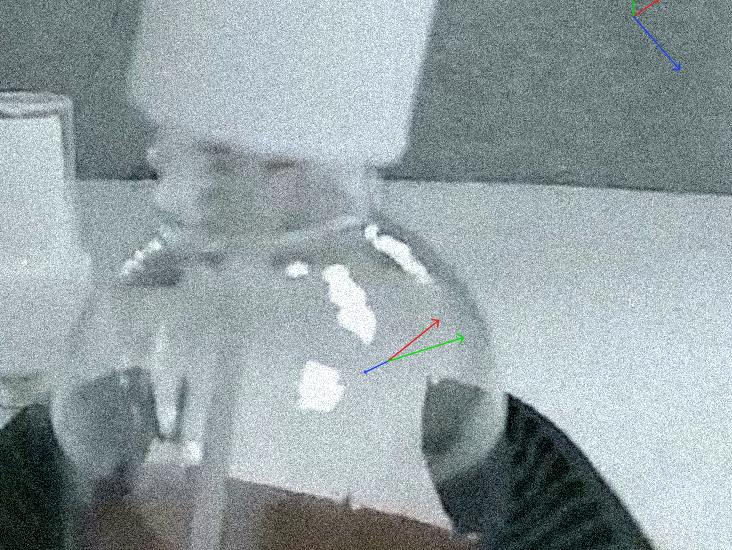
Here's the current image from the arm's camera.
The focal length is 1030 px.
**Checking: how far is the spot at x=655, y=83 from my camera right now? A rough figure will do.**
around 0.37 meters

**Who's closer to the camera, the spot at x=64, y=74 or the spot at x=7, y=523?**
the spot at x=7, y=523

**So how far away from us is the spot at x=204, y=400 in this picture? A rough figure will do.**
around 0.09 meters

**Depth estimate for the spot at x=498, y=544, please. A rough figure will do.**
around 0.11 meters

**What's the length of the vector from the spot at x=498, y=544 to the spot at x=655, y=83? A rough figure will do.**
around 0.30 meters

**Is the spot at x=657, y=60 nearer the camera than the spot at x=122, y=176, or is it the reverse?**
the spot at x=657, y=60

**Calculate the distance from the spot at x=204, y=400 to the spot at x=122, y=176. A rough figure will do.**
around 0.36 meters

